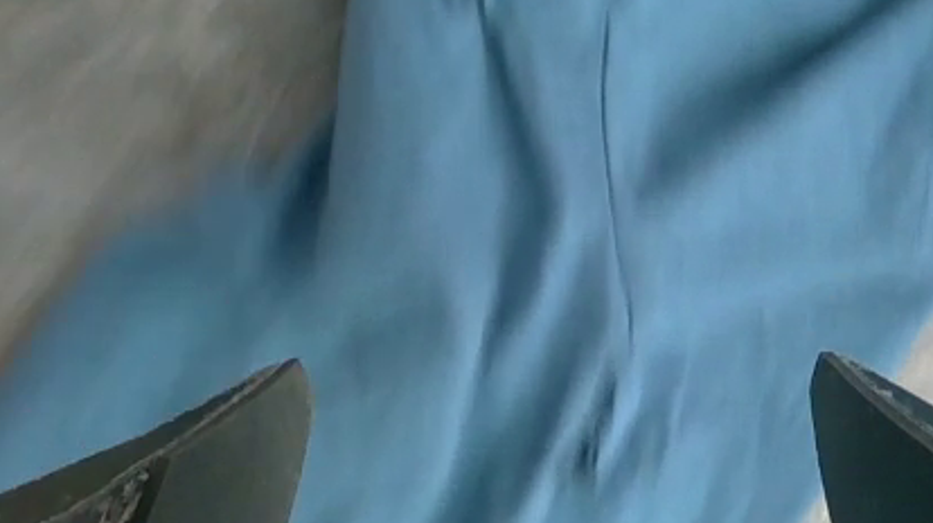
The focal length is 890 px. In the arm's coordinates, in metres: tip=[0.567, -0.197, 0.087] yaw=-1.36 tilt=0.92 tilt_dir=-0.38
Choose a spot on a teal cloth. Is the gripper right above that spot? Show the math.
Teal cloth: at (713, 48)
Spot straight below the gripper: (377, 314)
Offset right in the image ≈ 0.108 m
Offset up in the image ≈ 0.066 m
Image right, in the arm's axes = (cos(yaw), sin(yaw)) = (cos(-1.36), sin(-1.36)) = (0.209, -0.978)
Image up, in the arm's axes = (-sin(yaw), cos(yaw)) = (0.978, 0.209)
Move = offset right × image right + offset up × image up = 0.108 × (0.209, -0.978) + 0.066 × (0.978, 0.209) = (0.087, -0.092) m
Goal = tip + move = (0.567, -0.197) + (0.087, -0.092) = (0.654, -0.289) m
Length of the move = √(0.087² + (-0.092)²) = 0.127 m
Lined up (within 0.02 m)? 0.127 ≥ 0.02, so no
